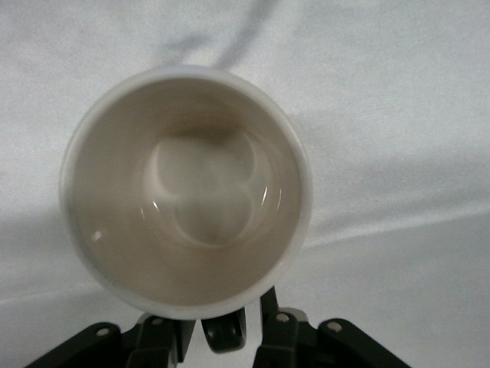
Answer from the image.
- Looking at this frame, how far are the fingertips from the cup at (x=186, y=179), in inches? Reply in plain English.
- Approximately 3.0 inches.
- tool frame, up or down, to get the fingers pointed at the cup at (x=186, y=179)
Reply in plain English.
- It's up.
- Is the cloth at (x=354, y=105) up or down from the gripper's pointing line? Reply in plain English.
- Move the gripper up.
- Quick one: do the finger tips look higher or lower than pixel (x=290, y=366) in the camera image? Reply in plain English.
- In the camera image, the finger tips appear higher than pixel (x=290, y=366).
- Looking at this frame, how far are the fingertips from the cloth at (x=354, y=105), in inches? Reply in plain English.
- Approximately 5.7 inches.
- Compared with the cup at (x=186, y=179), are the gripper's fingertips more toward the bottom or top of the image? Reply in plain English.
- The gripper's fingertips are nearer the bottom of the image than the cup at (x=186, y=179).
